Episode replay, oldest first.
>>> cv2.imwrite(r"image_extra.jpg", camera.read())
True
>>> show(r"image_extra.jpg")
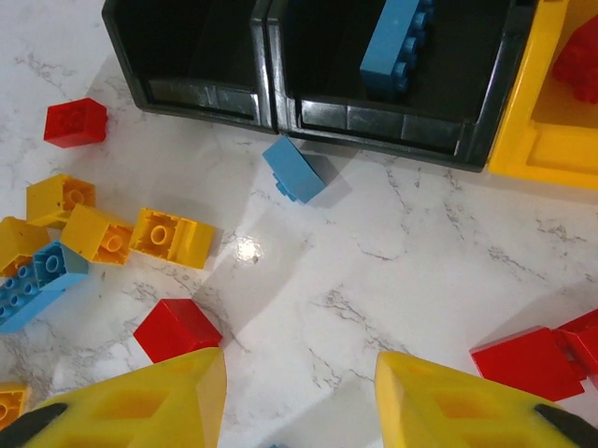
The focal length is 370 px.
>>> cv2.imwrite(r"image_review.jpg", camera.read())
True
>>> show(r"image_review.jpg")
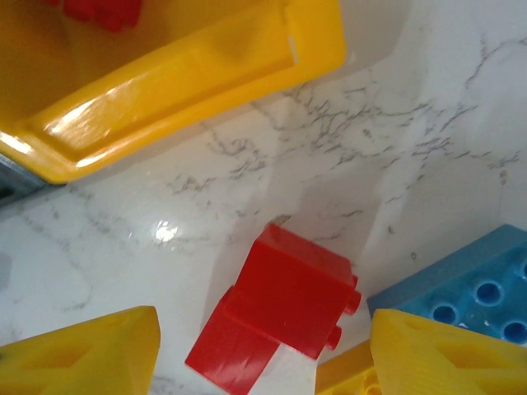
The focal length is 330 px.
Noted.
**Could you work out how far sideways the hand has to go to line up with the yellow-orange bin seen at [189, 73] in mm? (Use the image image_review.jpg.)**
left 25 millimeters

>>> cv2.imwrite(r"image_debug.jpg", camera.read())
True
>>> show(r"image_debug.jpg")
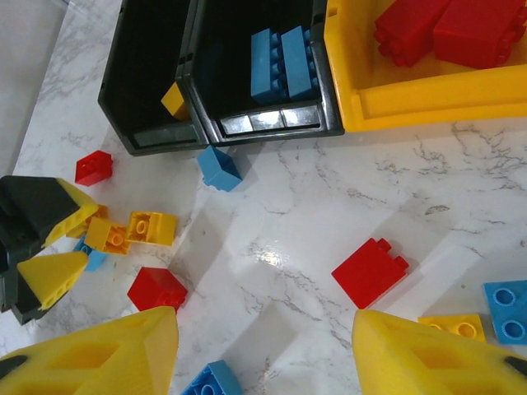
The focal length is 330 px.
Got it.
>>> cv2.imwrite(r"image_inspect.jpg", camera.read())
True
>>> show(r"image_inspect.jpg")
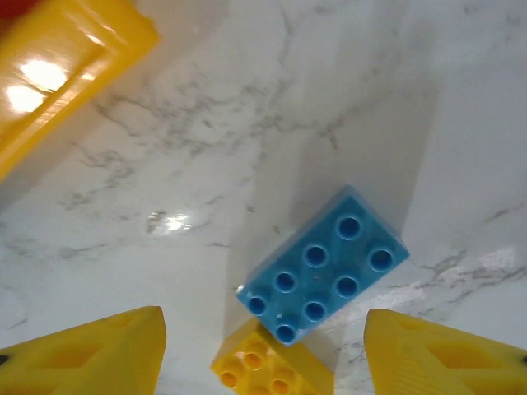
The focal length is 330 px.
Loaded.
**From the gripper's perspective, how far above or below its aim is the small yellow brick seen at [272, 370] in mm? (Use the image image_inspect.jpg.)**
down 52 millimeters

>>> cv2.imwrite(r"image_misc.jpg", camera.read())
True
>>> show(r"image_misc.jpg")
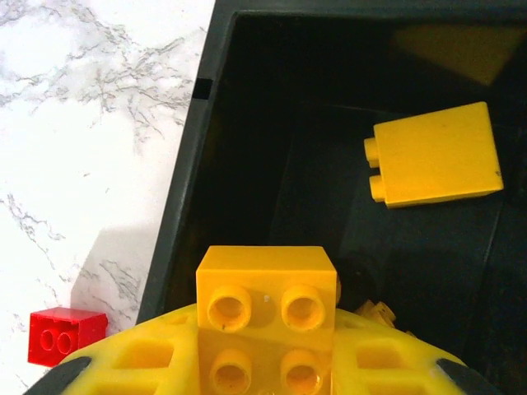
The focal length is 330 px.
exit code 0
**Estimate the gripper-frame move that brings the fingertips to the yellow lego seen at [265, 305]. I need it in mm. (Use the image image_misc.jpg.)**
right 0 millimeters / up 20 millimeters / back 14 millimeters

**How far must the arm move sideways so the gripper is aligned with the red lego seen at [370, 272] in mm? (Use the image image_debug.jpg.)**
right 69 millimeters

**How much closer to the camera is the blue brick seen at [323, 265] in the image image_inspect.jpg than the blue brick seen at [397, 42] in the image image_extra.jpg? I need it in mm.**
91 millimeters

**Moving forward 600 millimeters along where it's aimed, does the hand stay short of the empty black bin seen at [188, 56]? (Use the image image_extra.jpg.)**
nope

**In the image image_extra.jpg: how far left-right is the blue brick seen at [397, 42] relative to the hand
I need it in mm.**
right 54 millimeters

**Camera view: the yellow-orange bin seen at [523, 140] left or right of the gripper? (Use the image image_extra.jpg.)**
right

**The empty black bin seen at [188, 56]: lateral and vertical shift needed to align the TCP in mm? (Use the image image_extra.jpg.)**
left 91 millimeters / up 74 millimeters

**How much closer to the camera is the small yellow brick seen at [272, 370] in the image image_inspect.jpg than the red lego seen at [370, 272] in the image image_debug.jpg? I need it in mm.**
74 millimeters

